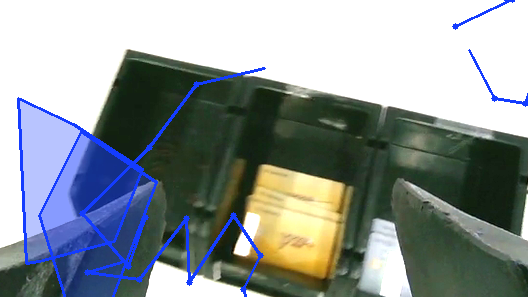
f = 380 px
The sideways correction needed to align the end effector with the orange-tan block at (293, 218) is 0.8 cm right.
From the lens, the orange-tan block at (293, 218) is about 37.1 cm away.
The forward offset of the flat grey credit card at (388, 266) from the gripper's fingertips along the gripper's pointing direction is 5.5 cm.
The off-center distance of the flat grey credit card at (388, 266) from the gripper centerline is 9.7 cm right.
